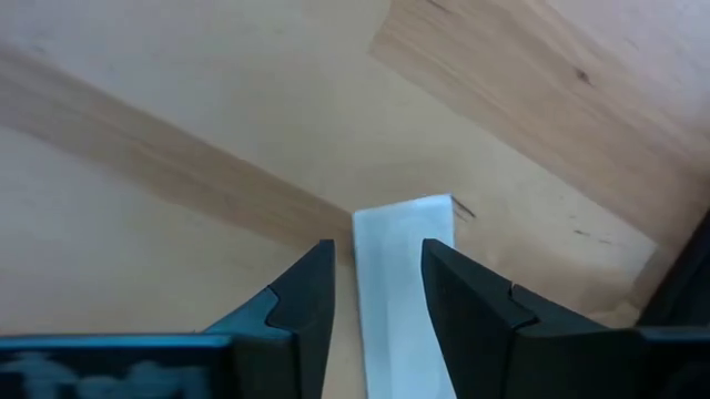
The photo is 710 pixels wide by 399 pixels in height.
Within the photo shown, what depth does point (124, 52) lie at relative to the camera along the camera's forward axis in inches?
3.64

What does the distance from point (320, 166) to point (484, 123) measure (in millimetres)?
55

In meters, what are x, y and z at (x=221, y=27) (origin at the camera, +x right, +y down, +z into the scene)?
(-0.035, -0.045, 0.096)

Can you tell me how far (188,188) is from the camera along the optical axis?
4.04 inches

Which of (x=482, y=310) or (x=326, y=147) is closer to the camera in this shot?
(x=482, y=310)

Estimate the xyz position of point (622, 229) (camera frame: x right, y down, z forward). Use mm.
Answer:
(103, 13, 137)

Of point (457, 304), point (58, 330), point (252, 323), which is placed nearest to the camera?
point (252, 323)

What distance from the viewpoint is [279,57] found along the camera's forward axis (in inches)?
3.94

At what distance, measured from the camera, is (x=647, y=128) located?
129 millimetres

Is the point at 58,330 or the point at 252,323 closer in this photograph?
the point at 252,323

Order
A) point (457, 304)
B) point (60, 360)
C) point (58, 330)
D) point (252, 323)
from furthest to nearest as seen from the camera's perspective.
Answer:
point (58, 330)
point (457, 304)
point (252, 323)
point (60, 360)

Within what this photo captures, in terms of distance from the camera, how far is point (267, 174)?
4.18 inches

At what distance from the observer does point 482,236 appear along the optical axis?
125 millimetres

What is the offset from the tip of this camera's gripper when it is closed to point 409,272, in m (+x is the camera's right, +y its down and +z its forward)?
(0.009, 0.007, 0.011)

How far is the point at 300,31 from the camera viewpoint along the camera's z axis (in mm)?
100

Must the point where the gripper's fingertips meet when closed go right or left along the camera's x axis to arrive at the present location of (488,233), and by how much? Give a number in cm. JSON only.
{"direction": "right", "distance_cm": 3.7}

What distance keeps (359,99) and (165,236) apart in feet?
0.228

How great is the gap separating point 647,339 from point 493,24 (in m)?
0.100

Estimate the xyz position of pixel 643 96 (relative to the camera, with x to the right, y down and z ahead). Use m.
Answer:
(0.103, -0.035, 0.126)

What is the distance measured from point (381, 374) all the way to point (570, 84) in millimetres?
119

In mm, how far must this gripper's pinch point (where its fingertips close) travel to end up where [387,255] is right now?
8

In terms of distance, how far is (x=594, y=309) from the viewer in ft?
0.466

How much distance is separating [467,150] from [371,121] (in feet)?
0.111

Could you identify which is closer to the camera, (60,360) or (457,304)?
(60,360)

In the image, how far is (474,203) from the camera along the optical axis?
122mm

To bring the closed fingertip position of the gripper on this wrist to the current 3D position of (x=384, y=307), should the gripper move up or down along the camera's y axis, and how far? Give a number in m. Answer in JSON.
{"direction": "down", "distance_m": 0.019}

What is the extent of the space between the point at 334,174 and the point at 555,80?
8.0cm
